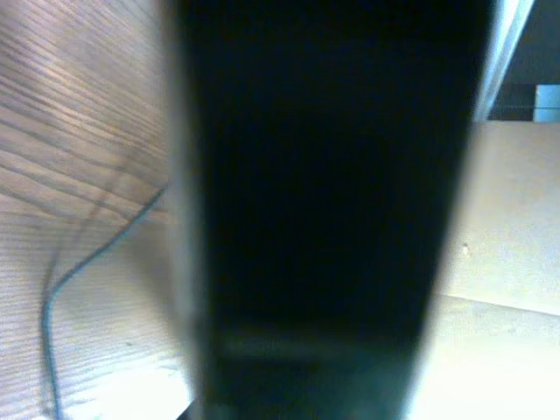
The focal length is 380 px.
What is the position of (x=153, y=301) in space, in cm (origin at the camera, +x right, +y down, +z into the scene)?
(-14.8, 10.7, 44.2)

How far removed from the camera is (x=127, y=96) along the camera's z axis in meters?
0.365

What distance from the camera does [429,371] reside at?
844 millimetres

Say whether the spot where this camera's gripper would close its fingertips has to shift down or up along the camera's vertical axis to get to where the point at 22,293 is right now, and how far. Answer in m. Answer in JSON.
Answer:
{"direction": "down", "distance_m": 0.031}

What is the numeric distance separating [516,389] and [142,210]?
82.4 centimetres

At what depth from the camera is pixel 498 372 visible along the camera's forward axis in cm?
79.1

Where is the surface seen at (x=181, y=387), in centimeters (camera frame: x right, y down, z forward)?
(-13.5, 24.4, 51.7)

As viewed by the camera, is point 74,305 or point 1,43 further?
point 74,305

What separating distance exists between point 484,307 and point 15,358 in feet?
2.768

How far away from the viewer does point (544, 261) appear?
2.587ft

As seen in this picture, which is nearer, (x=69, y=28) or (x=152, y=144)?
(x=69, y=28)

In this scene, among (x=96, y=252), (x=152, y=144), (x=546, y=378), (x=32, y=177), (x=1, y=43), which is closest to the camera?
(x=1, y=43)

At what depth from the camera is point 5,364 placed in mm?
288

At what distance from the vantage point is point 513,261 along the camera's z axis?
2.656 feet

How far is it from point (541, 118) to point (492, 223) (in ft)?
0.842

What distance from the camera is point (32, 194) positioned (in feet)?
0.955

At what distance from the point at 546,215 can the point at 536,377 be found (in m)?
0.337

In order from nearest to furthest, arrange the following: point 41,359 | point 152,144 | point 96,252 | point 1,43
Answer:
point 1,43 → point 41,359 → point 96,252 → point 152,144

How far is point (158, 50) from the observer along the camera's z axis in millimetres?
396

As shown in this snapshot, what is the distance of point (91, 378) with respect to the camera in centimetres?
36.8

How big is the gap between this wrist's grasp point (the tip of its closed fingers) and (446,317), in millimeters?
864

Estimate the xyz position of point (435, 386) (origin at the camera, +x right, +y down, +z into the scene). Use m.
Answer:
(0.346, 0.393, 0.834)

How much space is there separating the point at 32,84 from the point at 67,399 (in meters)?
0.274

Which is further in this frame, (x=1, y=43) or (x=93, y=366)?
(x=93, y=366)

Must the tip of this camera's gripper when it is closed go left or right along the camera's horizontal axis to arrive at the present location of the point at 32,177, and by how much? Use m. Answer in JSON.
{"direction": "left", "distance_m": 0.190}

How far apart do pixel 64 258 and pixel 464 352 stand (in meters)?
0.818

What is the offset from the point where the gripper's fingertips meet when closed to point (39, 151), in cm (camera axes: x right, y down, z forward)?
(-18.6, -7.9, 19.6)
